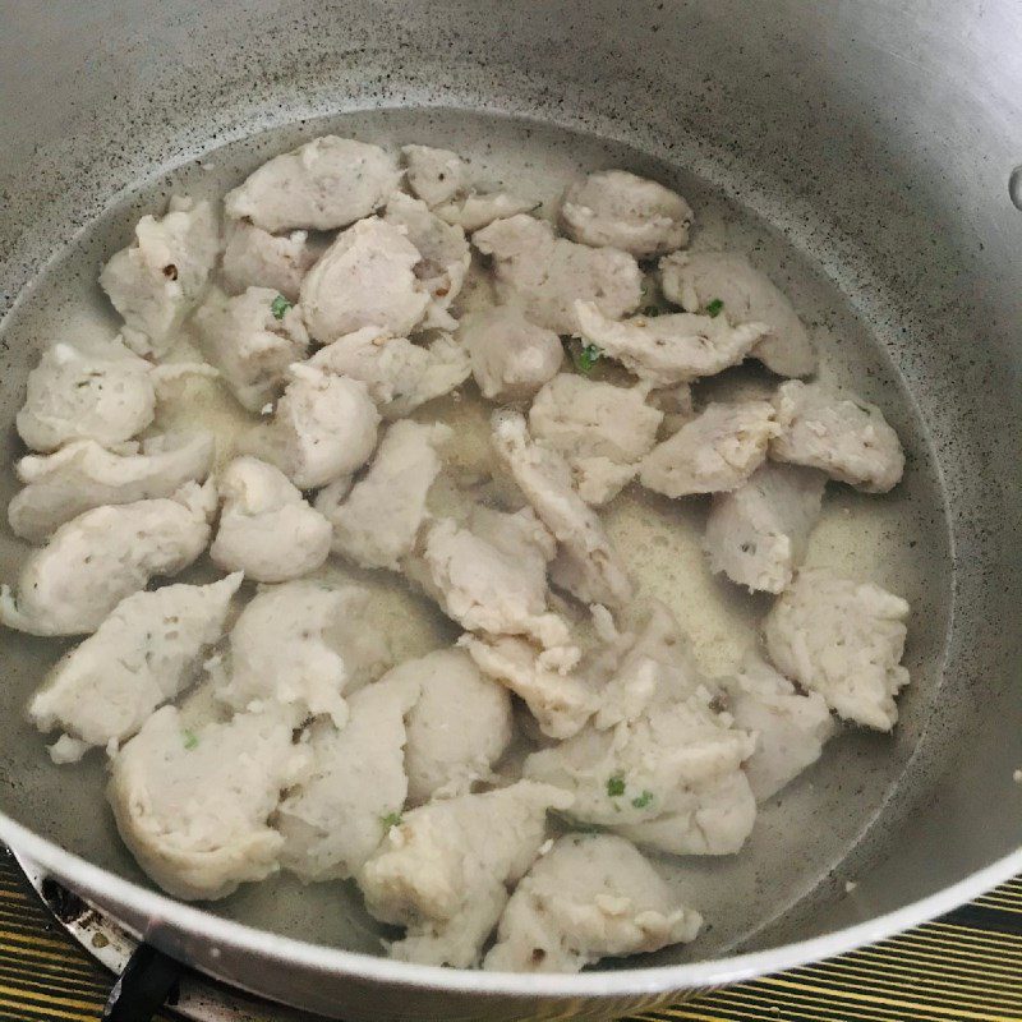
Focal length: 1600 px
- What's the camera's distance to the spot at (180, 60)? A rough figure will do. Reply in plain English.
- The depth is 49 centimetres.
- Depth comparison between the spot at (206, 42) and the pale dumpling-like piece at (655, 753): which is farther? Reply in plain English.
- The spot at (206, 42), I'd say.
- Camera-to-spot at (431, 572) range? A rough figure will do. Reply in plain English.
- 41 centimetres, roughly.
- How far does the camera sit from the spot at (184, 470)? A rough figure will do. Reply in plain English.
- Maybe 43 centimetres.
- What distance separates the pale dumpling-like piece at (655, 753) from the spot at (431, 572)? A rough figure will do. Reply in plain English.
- roughly 7 centimetres
